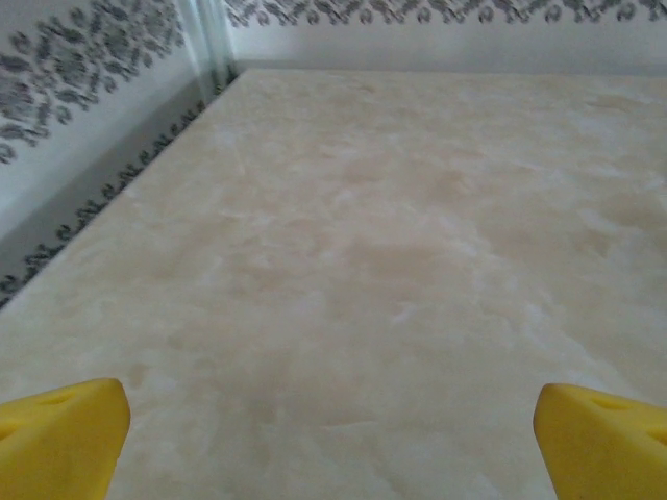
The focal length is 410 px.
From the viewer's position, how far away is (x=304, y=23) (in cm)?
45.2

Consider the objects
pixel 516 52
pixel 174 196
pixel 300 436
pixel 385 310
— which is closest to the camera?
pixel 300 436

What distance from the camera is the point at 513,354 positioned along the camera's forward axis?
0.19m

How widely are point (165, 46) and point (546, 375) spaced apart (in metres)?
0.46

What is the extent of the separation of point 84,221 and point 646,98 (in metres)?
0.50

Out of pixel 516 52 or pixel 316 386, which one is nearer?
pixel 316 386

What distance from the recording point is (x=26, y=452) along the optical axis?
6.4cm

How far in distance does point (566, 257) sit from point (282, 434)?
0.18 metres

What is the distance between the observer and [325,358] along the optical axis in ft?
0.65

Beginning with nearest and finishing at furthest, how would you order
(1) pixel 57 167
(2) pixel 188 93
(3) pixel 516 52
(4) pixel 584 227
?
(4) pixel 584 227, (1) pixel 57 167, (3) pixel 516 52, (2) pixel 188 93

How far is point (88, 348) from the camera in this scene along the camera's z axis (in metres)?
0.21

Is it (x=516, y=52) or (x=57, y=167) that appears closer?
(x=57, y=167)

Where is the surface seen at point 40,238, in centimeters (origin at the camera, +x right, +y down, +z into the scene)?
(-23.2, -1.2, 32.8)

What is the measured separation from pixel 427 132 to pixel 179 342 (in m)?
0.25

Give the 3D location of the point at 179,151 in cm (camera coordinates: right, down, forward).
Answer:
(-12.7, -8.8, 35.3)

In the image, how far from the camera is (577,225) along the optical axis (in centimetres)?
24.2

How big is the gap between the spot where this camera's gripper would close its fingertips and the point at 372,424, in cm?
9.0

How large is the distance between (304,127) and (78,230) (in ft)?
0.73

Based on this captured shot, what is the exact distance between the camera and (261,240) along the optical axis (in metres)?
0.26

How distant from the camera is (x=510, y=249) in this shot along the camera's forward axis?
23.5 centimetres

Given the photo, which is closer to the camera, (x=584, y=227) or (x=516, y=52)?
(x=584, y=227)

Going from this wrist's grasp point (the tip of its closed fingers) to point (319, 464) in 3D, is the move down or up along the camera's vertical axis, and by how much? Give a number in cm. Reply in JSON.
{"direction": "down", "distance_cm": 5.0}

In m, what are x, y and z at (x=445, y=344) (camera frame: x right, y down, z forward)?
(0.057, 0.043, 0.196)

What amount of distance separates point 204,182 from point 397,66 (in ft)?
0.88

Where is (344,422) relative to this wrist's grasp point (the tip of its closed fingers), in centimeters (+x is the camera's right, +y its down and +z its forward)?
(0.7, 3.8, 8.0)

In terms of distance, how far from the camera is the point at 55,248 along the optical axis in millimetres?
343

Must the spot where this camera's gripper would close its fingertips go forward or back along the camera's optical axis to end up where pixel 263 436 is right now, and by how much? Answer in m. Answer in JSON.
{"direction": "forward", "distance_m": 0.080}
